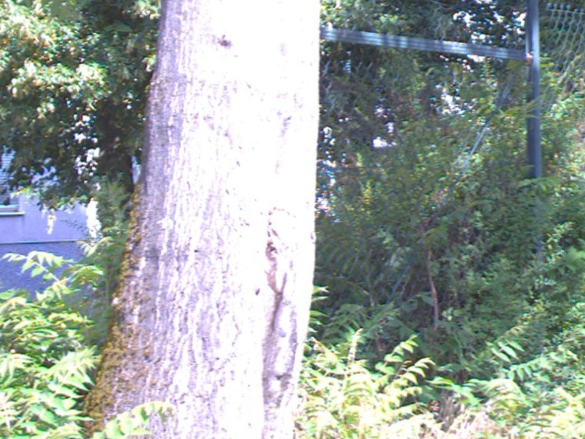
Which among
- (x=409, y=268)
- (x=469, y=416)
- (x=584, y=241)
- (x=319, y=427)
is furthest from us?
(x=584, y=241)

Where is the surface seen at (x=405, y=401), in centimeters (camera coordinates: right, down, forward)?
(36, 58, 853)

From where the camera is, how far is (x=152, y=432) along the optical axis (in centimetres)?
788

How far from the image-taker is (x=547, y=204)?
10934 mm

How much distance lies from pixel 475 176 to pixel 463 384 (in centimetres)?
93

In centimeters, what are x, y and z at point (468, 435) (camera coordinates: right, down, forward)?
(61, 75, 932)

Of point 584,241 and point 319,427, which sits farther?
point 584,241

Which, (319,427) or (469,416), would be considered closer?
(319,427)

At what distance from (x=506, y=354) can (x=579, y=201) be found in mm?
1222

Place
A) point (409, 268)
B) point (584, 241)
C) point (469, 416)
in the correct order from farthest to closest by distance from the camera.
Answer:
point (584, 241) → point (409, 268) → point (469, 416)

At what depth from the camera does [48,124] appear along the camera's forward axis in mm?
23527

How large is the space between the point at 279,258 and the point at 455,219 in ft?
8.58

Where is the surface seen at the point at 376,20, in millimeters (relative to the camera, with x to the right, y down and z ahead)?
(739, -1721, 23343)

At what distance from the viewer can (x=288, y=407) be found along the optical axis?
821 cm

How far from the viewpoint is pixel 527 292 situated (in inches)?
424

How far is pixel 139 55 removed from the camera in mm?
23234

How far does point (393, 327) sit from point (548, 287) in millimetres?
1323

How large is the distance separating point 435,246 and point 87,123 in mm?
13331

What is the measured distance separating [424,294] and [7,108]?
1626cm

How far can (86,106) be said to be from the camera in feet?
78.5

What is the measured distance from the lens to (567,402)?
10379mm

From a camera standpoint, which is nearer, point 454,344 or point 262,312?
point 262,312

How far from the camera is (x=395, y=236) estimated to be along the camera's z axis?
33.8 feet
